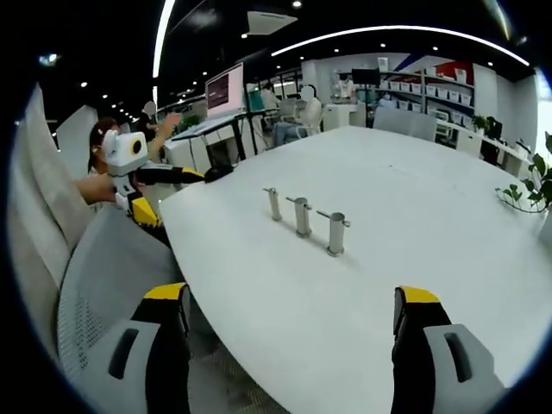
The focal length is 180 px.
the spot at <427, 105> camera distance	3.06 m
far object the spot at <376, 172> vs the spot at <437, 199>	the spot at <376, 172>
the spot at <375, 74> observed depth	2.71 m
